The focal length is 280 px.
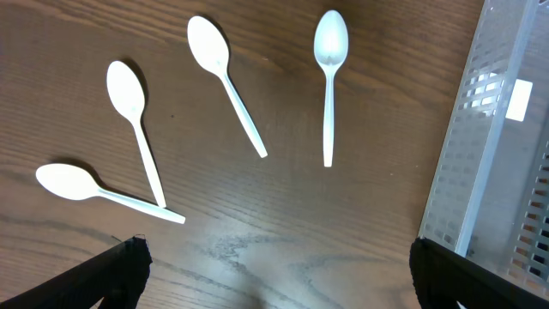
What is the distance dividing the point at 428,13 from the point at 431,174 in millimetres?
182

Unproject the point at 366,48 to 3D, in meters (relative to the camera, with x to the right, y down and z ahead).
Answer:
(0.101, -0.120, 0.312)

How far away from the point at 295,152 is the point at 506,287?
0.260 m

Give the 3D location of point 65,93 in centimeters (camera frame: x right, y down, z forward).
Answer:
(-24.2, -7.0, 31.6)

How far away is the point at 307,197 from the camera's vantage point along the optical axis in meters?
0.319

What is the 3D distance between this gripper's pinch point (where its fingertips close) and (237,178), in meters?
0.228

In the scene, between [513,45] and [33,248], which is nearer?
[513,45]

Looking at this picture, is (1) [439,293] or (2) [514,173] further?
(2) [514,173]

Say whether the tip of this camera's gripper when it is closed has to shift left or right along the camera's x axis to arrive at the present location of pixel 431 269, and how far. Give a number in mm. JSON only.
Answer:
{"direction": "right", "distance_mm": 46}

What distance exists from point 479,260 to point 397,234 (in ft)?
0.329

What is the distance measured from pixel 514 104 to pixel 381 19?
178mm

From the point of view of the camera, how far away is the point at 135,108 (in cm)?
31.0

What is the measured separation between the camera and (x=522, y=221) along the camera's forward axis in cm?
31.0

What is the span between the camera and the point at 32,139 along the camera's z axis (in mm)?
318

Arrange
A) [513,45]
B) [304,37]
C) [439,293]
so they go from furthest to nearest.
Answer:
[304,37] > [513,45] > [439,293]

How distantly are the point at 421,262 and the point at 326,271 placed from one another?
0.839 ft

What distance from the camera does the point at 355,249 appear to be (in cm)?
32.1

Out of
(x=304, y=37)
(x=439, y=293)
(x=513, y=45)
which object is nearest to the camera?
(x=439, y=293)

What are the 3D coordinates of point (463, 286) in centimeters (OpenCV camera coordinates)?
(4.6, 3.2, 6.8)

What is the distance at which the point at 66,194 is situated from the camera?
31.2cm

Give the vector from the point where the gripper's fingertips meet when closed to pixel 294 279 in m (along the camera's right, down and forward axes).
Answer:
(0.021, 0.111, 0.227)

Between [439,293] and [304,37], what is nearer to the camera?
[439,293]

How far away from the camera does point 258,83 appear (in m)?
0.314

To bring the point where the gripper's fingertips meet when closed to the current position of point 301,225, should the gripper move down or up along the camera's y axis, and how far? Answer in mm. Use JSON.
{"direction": "down", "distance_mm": 47}

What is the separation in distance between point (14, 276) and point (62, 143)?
0.168m

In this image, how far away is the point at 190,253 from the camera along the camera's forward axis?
32.2 centimetres

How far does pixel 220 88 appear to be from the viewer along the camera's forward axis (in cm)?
31.5
